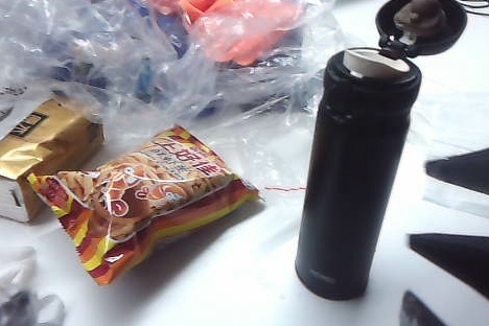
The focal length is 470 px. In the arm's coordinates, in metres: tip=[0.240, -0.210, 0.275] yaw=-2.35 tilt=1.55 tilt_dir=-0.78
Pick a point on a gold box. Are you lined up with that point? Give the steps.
Gold box: pixel (15, 155)
Spot straight below the gripper: below the picture
Error right in the picture ≈ -0.216 m
Error up in the picture ≈ 0.297 m
Picture right, in the arm's axes = (cos(yaw), sin(yaw)) = (cos(-2.35), sin(-2.35)) = (-0.703, -0.711)
Picture up, in the arm's axes = (-sin(yaw), cos(yaw)) = (0.711, -0.703)
Move = error right × picture right + error up × picture up = -0.216 × (-0.703, -0.711) + 0.297 × (0.711, -0.703) = (0.363, -0.055) m
Target = tip + move = (0.240, -0.210) + (0.363, -0.055) = (0.603, -0.265) m
Length of the move = √(0.363² + (-0.055)²) = 0.367 m
Lined up (within 0.02 m)? 0.367 ≥ 0.02, so no
